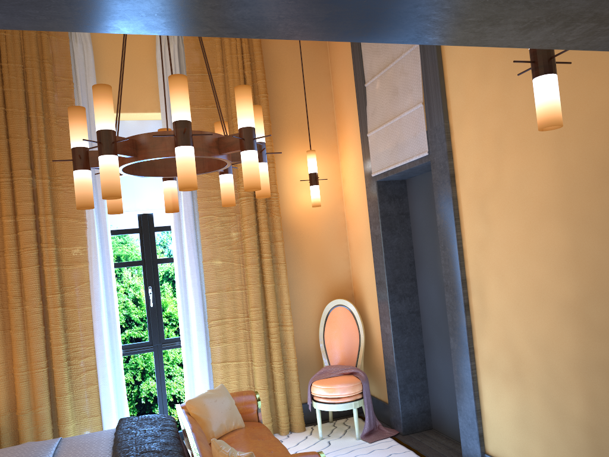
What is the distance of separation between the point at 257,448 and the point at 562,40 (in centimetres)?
284

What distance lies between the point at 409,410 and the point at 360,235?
1.61m

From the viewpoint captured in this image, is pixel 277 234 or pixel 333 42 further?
pixel 333 42

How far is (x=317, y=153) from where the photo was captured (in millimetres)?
5214

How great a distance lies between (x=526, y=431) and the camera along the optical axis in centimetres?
305

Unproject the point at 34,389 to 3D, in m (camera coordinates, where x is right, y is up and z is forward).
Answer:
(-2.11, -1.17, 4.12)

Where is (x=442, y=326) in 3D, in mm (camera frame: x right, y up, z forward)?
(1109, -699, 4247)

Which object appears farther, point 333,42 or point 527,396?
point 333,42

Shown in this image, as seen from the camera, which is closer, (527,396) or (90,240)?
(527,396)

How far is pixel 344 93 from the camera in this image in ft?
16.5

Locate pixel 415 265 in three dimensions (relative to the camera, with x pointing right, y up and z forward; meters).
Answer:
(0.96, -0.22, 4.56)

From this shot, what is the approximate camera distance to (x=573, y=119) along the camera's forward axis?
100 inches

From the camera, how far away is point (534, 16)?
126 centimetres

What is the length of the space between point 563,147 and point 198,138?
71.8 inches

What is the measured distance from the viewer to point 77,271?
4315 millimetres

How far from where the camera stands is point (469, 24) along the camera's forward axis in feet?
4.18

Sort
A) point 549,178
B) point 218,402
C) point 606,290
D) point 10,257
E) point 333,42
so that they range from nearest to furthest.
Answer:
1. point 606,290
2. point 549,178
3. point 218,402
4. point 10,257
5. point 333,42

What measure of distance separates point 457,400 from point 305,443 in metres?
1.46

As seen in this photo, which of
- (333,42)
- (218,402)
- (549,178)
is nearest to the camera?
(549,178)

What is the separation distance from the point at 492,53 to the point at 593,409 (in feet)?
6.52

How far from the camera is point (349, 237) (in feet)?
17.1

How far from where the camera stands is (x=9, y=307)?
410 cm

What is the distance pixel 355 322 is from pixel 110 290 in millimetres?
2190
